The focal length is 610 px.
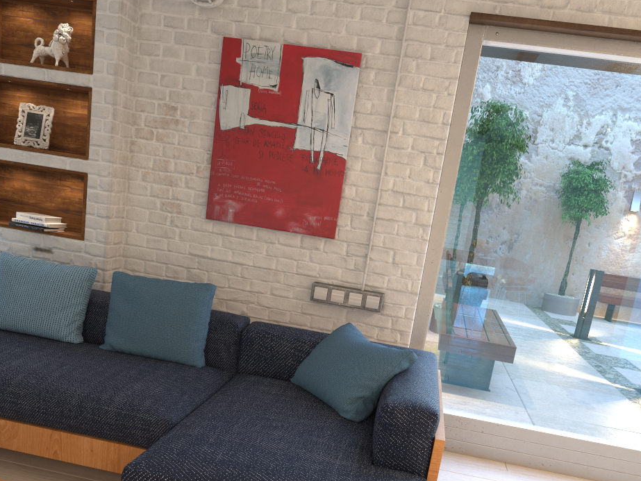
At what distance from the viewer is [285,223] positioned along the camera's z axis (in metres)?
3.43

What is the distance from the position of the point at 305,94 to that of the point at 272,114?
21 cm

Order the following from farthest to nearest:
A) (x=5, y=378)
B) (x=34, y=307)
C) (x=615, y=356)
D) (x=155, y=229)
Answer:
(x=155, y=229) → (x=615, y=356) → (x=34, y=307) → (x=5, y=378)

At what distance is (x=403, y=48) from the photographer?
3.30m

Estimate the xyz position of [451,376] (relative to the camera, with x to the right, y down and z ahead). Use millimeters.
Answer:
(763, 782, 3426)

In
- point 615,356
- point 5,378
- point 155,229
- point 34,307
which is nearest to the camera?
point 5,378

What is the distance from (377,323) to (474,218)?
2.55 ft

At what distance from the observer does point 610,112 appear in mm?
3246

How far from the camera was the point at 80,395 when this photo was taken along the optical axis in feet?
7.91

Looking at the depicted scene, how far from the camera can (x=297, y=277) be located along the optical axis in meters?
3.46

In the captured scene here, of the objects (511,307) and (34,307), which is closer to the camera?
(34,307)

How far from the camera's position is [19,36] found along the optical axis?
3689 mm

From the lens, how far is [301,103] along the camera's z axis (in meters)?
3.39

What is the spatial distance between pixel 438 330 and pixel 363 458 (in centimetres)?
140

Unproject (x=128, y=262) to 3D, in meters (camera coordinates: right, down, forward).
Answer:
(-1.13, 0.13, 3.64)

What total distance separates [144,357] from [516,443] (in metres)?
2.11

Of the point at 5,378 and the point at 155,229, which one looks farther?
the point at 155,229

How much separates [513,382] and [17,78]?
3213mm

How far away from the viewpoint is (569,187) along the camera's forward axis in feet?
10.8

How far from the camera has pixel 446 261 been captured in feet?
11.2

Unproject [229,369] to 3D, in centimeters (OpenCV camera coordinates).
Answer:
(-47, 67, 309)

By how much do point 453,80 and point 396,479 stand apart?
6.96 feet

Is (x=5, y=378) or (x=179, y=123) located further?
(x=179, y=123)
